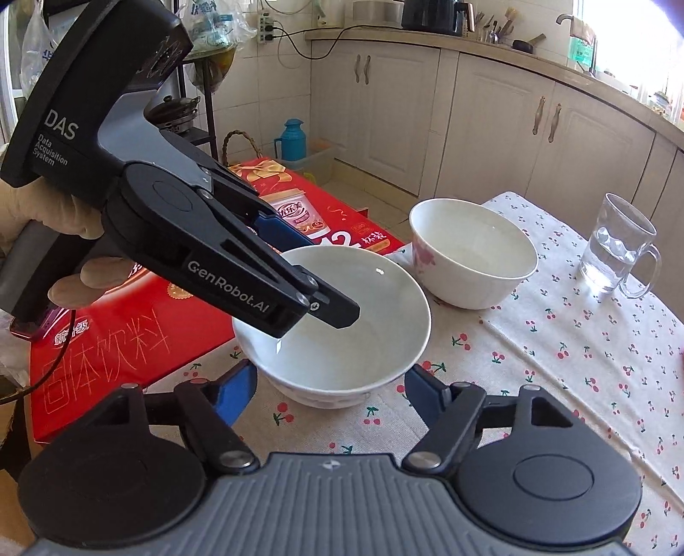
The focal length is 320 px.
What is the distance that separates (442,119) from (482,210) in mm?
1038

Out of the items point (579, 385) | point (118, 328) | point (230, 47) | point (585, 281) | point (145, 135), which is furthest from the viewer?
point (230, 47)

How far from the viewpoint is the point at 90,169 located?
0.077m

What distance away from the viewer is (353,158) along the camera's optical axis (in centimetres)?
154.6

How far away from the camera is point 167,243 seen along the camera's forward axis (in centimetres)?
8.6

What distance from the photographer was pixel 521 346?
0.219 m

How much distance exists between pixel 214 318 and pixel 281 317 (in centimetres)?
16.5

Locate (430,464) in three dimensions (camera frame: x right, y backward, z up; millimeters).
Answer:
(19, -54, -34)

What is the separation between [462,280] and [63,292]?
9.45 inches

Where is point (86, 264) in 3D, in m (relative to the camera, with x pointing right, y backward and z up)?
(-0.112, -0.113, 0.013)

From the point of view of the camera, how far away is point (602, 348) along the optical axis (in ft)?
0.710

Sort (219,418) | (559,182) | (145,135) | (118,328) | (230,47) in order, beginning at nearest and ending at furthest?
(219,418) → (145,135) → (118,328) → (230,47) → (559,182)

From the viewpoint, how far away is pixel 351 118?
1.405 metres

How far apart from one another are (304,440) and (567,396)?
0.197m

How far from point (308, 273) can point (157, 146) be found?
0.313 feet

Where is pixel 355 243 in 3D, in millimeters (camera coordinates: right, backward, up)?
(26, -347, 55)

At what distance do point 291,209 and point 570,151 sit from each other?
956 millimetres

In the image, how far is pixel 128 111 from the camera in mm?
94

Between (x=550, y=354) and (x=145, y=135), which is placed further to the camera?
(x=550, y=354)

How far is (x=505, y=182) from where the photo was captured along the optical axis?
3.254 ft

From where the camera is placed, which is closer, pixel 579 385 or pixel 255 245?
pixel 255 245

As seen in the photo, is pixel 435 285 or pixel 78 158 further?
pixel 435 285

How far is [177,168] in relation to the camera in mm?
120
